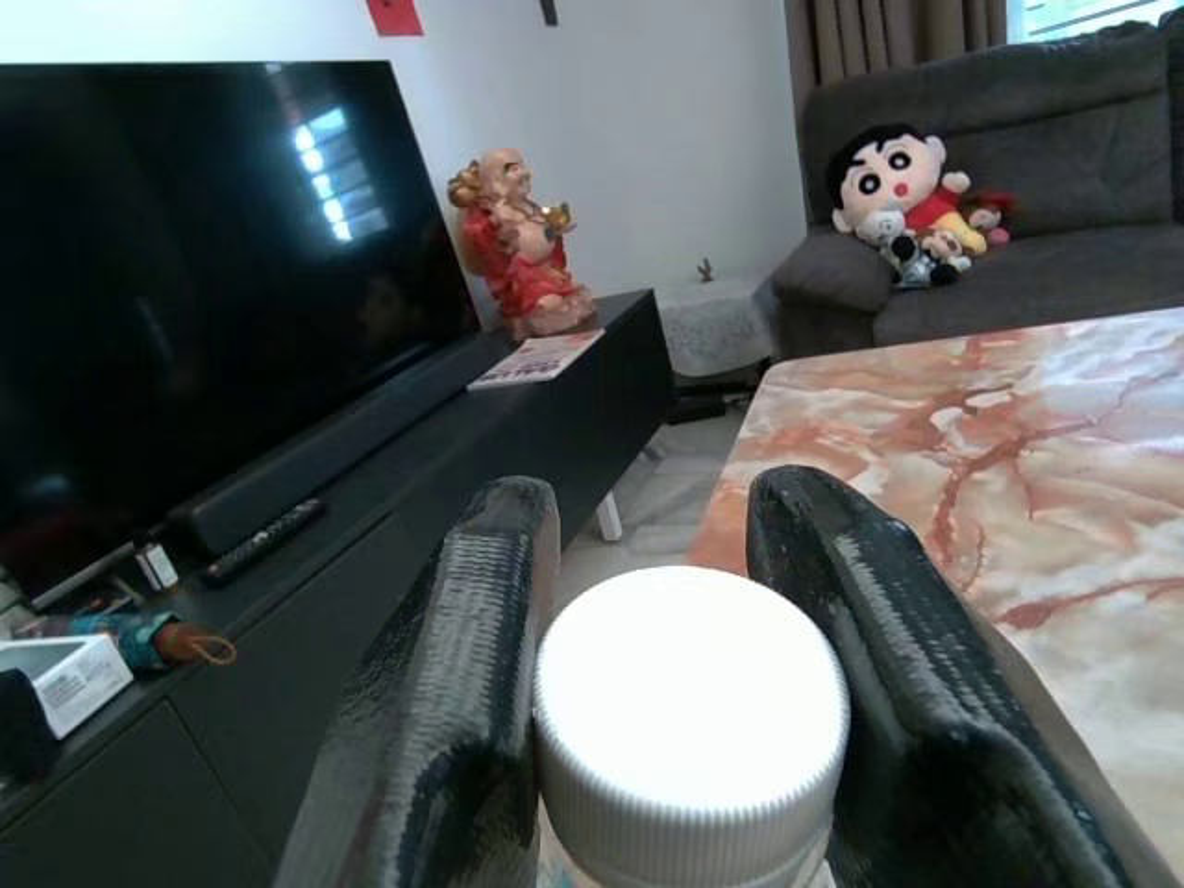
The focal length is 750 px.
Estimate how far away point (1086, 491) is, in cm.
38.8
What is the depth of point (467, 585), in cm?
6.6
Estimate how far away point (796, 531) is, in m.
0.079
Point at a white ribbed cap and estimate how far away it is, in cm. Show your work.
Pixel: (692, 716)
Endpoints: (537, 727), (846, 727)
Span in the image = 846 − 537 = 309 px
Actual span ≈ 2.5 cm
Depth = focal length × actual span ÷ span in the image = 750 × 2.5 ÷ 309 = 6.1 cm
